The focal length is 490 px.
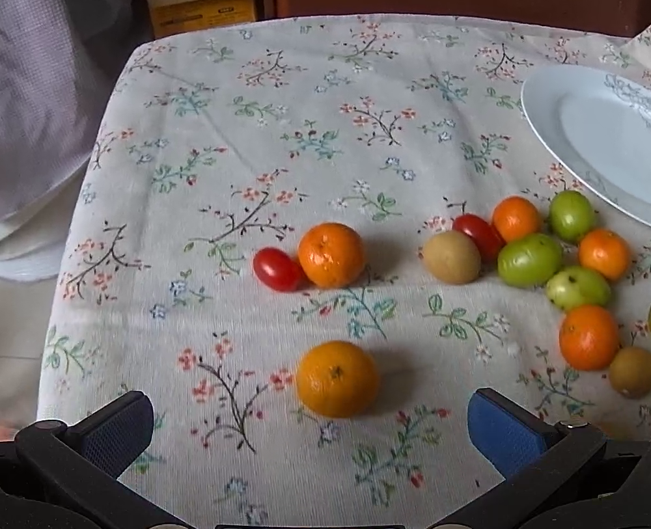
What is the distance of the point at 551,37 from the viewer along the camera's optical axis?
0.434 m

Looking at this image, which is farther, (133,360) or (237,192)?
(237,192)

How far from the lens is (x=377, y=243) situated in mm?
271

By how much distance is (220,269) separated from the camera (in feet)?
0.840

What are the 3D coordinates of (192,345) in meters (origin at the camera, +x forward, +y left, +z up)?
(0.227, 0.064, -0.039)

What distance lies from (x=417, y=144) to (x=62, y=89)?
40.4 cm

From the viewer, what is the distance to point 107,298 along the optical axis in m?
0.240

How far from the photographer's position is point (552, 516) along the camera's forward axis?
0.197 feet

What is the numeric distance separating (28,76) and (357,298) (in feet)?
1.496

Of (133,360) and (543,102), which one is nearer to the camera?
(133,360)

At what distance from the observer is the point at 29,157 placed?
1.636 ft

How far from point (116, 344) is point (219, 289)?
0.061m

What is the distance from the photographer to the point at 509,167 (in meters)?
0.313

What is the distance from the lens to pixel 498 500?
68 millimetres

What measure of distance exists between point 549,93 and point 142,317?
0.349 metres

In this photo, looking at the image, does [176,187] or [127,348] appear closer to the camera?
[127,348]

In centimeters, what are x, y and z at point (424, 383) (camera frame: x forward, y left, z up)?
(21.9, -4.6, -5.5)

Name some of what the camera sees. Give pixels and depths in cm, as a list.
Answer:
- orange [337, 379]: 19.2 cm
